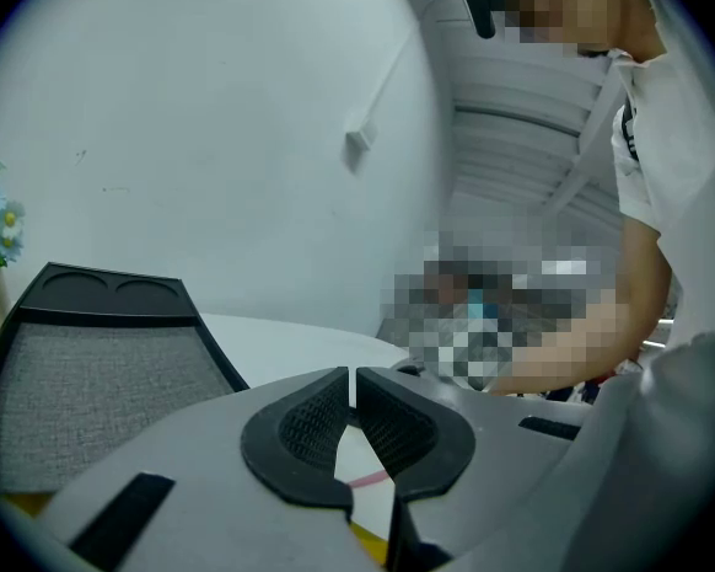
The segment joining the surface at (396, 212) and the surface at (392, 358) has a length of 72.9 centimetres.
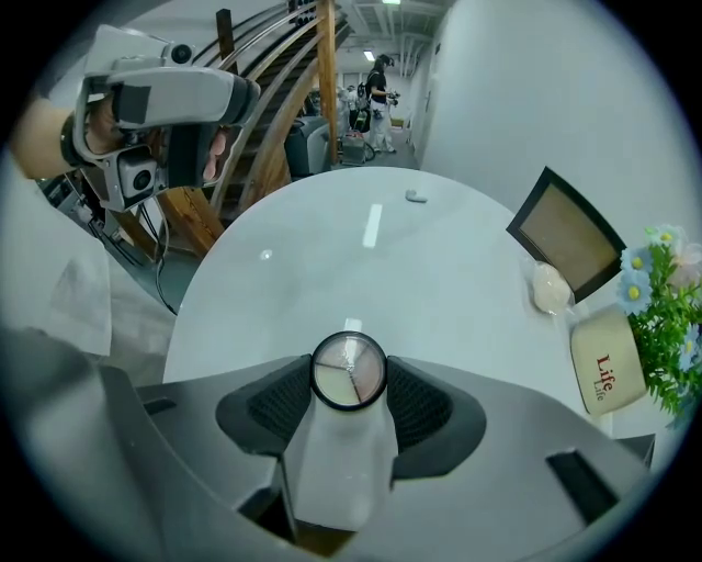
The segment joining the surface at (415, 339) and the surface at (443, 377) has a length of 3.6 centimetres.
